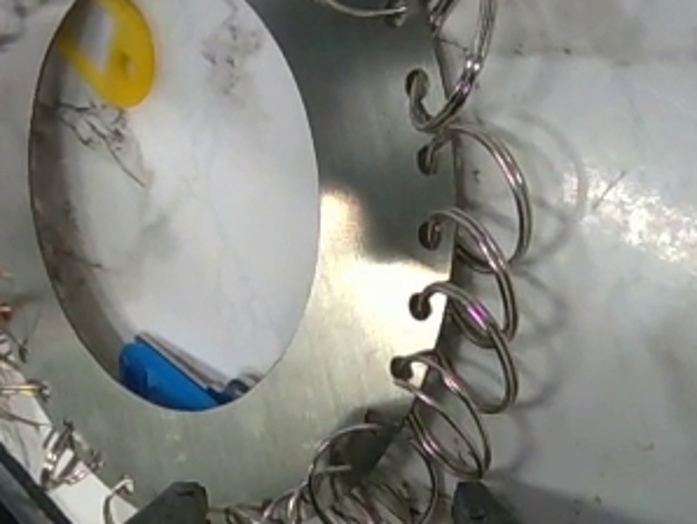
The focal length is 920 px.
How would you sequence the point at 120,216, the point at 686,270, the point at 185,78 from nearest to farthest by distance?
1. the point at 686,270
2. the point at 185,78
3. the point at 120,216

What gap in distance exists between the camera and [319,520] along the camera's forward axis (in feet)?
0.58

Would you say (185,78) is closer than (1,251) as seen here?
Yes

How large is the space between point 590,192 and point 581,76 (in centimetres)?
1.6

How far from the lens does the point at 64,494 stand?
25.2 cm

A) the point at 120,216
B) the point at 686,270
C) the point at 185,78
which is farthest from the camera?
the point at 120,216

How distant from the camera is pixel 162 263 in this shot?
201mm

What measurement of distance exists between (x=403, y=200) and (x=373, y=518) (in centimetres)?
6.1

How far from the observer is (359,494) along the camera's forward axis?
0.556ft

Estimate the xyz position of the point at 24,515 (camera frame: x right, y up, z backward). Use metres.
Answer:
(-0.103, -0.080, -0.285)

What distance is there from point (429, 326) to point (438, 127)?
3.1cm

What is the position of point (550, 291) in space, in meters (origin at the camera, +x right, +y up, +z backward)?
(0.030, -0.004, -0.137)

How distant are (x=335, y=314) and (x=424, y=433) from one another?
2.6 centimetres

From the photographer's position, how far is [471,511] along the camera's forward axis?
0.12 m

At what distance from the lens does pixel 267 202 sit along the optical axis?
17.6 cm

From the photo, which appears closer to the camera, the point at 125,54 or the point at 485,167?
the point at 485,167

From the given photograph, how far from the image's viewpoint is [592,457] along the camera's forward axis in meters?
0.14

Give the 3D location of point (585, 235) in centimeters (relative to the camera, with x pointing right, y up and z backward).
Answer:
(3.4, 0.4, -13.2)

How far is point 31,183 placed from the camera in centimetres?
21.9

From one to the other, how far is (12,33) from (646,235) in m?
0.15

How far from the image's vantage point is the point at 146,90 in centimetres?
19.6

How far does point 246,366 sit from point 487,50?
3.25 inches

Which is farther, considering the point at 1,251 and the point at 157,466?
the point at 1,251
